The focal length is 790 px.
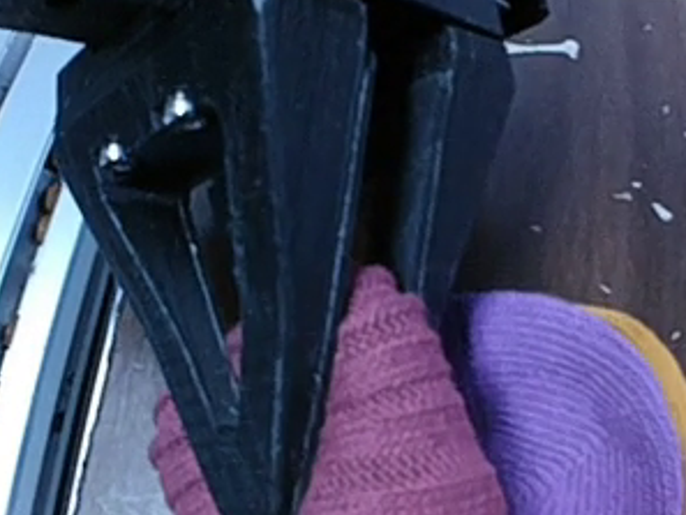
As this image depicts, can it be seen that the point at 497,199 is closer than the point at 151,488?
No

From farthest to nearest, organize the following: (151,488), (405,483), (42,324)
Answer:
(42,324) > (151,488) > (405,483)

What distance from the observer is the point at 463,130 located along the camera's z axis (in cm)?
12.5

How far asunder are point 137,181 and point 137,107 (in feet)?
0.051

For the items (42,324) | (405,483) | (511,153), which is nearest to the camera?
(405,483)

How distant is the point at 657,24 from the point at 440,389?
0.536 ft

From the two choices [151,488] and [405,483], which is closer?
[405,483]

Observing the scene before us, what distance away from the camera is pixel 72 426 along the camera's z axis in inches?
6.26

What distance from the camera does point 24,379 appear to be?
16.5cm

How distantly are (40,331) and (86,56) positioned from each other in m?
0.068

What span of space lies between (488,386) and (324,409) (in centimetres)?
3.9

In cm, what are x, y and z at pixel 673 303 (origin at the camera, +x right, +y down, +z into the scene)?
(7.5, 1.0, 16.8)

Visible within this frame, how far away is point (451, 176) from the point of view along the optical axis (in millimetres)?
124

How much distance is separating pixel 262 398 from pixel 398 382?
1.9 centimetres

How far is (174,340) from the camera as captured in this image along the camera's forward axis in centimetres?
12.2

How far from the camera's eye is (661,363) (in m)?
0.126

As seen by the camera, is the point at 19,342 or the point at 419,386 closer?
the point at 419,386

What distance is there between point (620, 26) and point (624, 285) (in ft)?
0.302

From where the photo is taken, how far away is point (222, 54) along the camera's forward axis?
10.4 cm

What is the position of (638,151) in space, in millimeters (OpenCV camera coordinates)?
(76, -28, 192)

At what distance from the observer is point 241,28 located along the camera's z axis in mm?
100

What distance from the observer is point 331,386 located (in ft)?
0.358

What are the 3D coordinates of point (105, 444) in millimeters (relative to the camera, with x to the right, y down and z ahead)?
(-50, 39, 157)
